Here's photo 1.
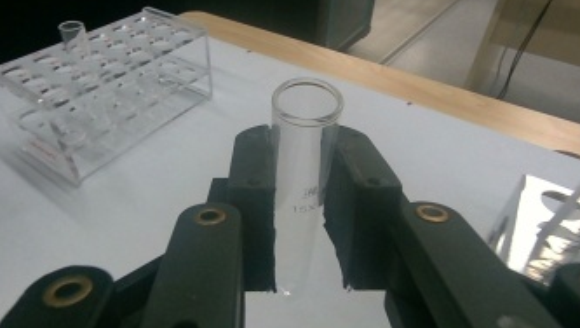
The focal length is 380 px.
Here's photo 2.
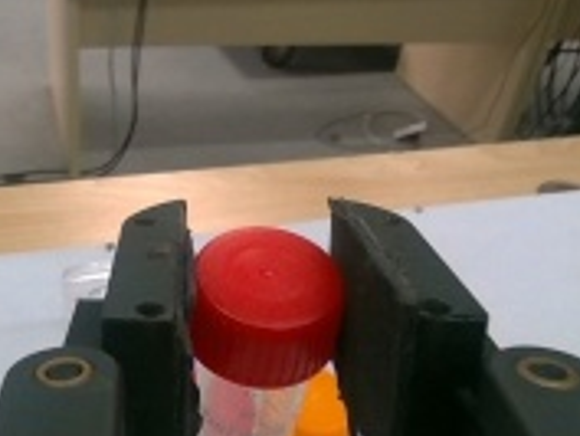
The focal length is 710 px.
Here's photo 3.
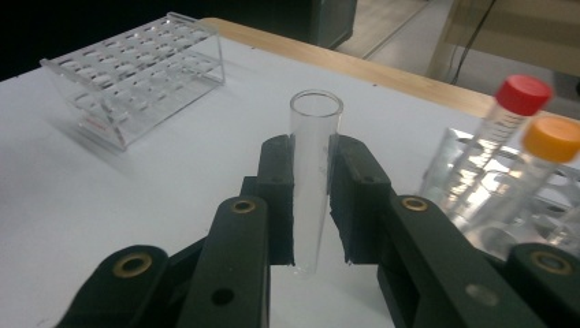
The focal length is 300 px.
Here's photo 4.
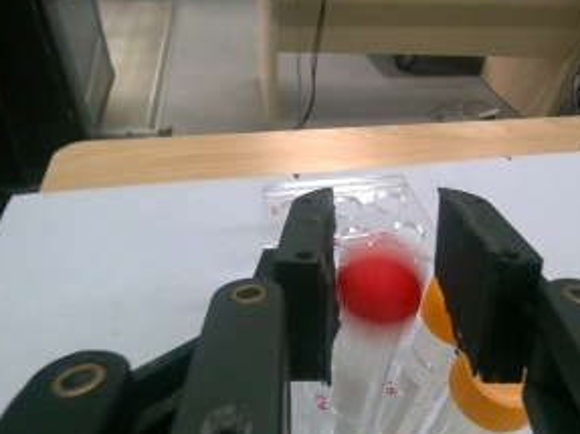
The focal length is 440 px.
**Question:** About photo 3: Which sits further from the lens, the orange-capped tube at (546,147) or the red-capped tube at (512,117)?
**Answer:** The red-capped tube.

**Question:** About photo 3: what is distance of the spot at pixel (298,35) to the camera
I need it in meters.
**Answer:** 1.484 m.

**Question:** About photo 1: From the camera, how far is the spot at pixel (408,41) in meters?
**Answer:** 2.165 m.

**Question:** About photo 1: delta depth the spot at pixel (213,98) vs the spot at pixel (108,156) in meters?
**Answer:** 0.076 m.

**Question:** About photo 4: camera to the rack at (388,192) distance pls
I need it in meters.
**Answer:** 0.228 m.

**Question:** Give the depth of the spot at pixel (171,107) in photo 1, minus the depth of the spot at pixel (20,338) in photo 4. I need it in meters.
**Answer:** 0.112 m.

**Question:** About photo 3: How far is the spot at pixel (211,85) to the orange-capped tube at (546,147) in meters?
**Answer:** 0.341 m.

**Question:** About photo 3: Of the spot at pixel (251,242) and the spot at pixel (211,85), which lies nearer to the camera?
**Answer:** The spot at pixel (251,242).

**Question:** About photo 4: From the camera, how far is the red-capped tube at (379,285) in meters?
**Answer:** 0.091 m.

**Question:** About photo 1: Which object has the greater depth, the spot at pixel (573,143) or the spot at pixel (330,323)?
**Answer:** The spot at pixel (573,143).

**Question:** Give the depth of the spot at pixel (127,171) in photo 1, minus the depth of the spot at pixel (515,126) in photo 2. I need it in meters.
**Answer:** -1.709 m.

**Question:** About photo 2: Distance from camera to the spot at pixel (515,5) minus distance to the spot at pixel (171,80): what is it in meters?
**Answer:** -0.366 m.

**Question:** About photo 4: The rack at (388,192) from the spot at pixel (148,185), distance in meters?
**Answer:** 0.222 m.

